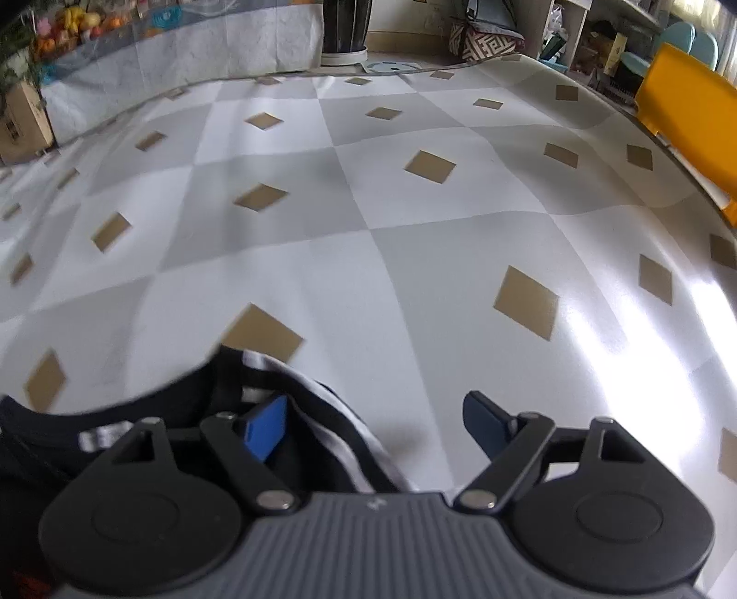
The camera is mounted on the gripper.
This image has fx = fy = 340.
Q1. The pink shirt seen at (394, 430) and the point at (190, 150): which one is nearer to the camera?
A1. Not visible

Q2. Point to the shirt.
A2. (193, 406)

Q3. what depth is the point at (365, 80) at
A3. 55.2 centimeters

Q4. Find the patterned basket. Give the pixel, then the depth in centimeters.
A4. (484, 39), 111.0 centimeters

